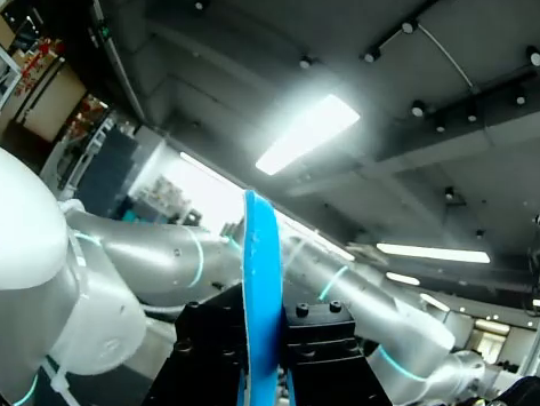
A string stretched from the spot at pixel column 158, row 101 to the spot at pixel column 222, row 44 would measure 2.20 m.
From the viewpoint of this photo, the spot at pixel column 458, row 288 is 4.26 m away.
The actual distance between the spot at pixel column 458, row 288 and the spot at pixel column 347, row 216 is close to 3.59 m.
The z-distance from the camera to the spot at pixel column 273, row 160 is 3.11 m.
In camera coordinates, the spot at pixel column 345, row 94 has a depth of 2.27 m.
